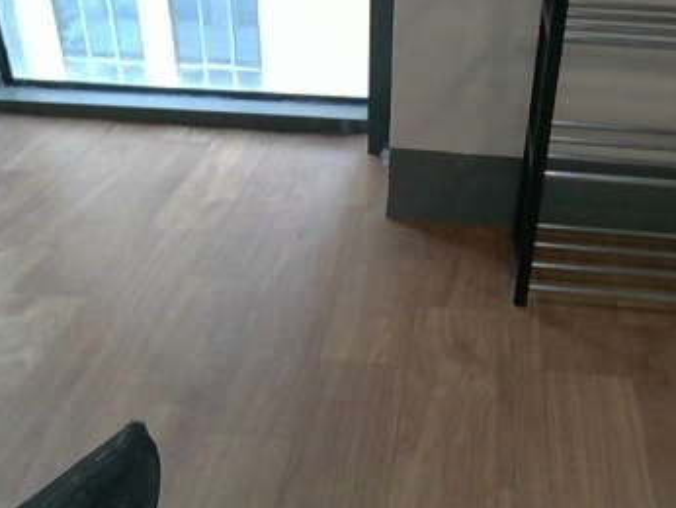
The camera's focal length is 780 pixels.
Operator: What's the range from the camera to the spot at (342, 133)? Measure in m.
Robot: 1.563 m
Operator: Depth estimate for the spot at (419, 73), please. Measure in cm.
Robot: 111.3 cm
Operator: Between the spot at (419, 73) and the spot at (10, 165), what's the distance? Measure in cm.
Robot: 80.1 cm
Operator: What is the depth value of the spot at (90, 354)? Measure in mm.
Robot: 939 mm
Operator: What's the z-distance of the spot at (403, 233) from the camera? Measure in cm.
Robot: 117.5 cm
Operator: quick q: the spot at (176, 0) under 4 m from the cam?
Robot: yes
